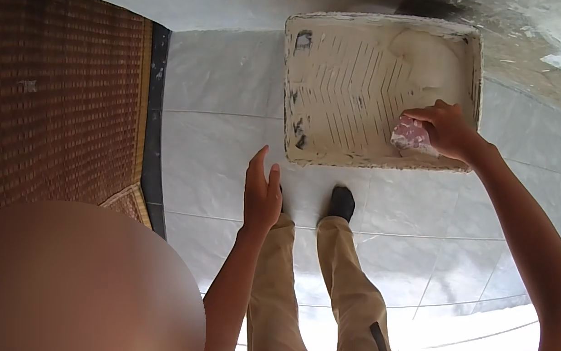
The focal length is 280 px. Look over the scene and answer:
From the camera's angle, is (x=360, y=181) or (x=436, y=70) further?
(x=360, y=181)

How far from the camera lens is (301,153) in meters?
0.517

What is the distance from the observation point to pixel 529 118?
85.1cm

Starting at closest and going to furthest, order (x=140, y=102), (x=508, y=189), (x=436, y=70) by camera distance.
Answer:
1. (x=508, y=189)
2. (x=436, y=70)
3. (x=140, y=102)

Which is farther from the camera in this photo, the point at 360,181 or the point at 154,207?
the point at 154,207

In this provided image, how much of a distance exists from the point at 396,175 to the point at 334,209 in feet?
0.876

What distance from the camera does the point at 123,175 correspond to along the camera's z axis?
959 millimetres

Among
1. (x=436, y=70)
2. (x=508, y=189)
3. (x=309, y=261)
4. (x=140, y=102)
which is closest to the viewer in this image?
(x=508, y=189)

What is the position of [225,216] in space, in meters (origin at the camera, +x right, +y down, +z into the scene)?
(-0.215, 0.153, 1.057)

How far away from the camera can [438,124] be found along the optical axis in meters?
0.367

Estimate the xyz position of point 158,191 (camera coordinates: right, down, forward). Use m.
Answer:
(-0.513, 0.061, 1.086)

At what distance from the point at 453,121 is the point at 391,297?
1037 millimetres

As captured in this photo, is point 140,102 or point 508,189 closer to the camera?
point 508,189

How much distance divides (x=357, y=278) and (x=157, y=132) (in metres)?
0.912

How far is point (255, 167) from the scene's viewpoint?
510mm

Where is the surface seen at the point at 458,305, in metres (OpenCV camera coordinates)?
(0.910, 0.682, 1.129)

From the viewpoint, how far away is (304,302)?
1148mm

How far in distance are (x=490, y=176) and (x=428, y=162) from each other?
0.516 ft

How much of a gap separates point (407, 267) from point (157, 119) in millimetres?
1214

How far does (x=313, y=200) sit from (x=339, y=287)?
352 millimetres

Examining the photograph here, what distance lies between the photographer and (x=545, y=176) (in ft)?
2.885

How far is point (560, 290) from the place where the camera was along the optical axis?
173 mm

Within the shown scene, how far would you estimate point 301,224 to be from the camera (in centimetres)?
105.8
